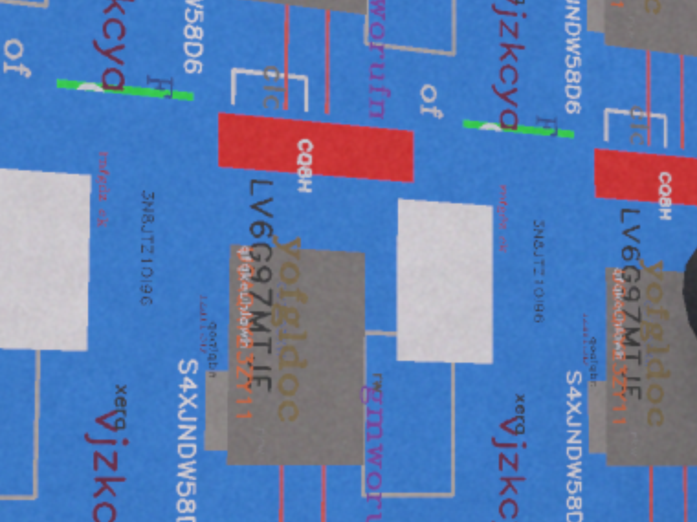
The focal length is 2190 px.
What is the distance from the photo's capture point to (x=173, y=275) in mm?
376

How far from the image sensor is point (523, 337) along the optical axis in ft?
1.352

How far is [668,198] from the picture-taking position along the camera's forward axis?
0.432 metres

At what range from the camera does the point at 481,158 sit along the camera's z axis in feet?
1.345

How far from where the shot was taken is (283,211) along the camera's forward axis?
387mm
